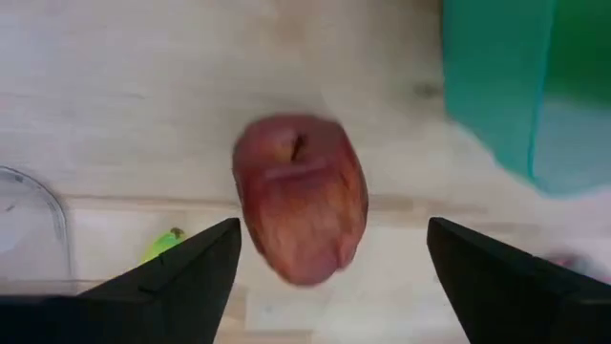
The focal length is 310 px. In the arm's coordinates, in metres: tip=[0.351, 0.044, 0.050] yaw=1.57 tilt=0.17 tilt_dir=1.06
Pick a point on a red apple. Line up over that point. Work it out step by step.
Red apple: at (301, 195)
Spot straight below the gripper: (330, 213)
Error right in the picture ≈ -0.011 m
Error up in the picture ≈ 0.007 m
Picture right, in the arm's axes = (cos(yaw), sin(yaw)) = (cos(1.57), sin(1.57)) = (0.001, 1.000)
Picture up, in the arm's axes = (-sin(yaw), cos(yaw)) = (-1.000, 0.001)
Move = error right · picture right + error up · picture up = -0.011 · (0.001, 1.000) + 0.007 · (-1.000, 0.001) = (-0.007, -0.011) m
Target = tip + move = (0.351, 0.044) + (-0.007, -0.011) = (0.344, 0.033) m
Length of the move = √((-0.007)² + (-0.011)²) = 0.013 m
Lined up before moving (within 0.02 m)? 0.013 < 0.02, so yes
